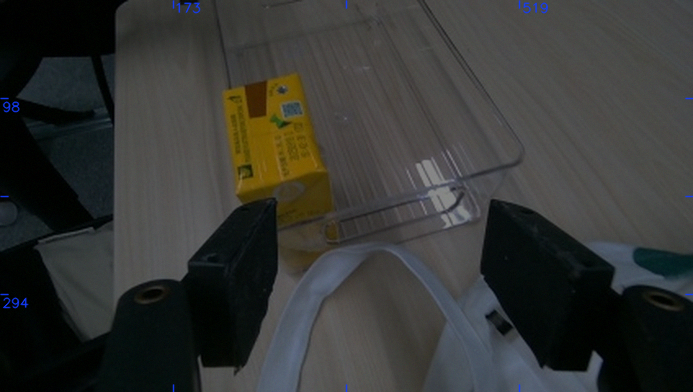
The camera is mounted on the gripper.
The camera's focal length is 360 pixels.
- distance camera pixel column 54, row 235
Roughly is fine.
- 38 cm.
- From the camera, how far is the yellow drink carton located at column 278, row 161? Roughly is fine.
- 16 cm.
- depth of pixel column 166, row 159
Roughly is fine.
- 30 cm.
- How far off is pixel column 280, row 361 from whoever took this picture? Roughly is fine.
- 21 cm.
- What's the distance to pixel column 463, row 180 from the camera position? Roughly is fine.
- 19 cm.
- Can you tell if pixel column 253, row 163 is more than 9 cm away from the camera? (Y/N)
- Y.
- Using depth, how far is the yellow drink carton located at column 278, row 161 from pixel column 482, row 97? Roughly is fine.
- 23 cm.
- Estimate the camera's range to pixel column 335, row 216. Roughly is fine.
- 18 cm.
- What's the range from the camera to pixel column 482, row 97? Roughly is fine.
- 32 cm.
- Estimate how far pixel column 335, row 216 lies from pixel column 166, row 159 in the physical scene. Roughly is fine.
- 20 cm.
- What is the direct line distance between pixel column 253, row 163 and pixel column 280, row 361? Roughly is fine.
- 13 cm.
